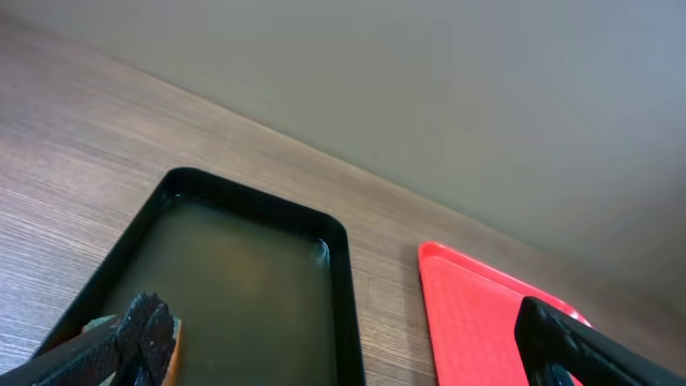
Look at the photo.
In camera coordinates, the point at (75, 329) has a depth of 20 cm.
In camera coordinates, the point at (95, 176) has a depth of 33 cm.
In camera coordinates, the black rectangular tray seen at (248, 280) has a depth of 31 cm.
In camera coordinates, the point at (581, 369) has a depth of 7 cm.
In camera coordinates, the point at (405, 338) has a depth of 34 cm.
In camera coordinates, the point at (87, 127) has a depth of 38 cm.
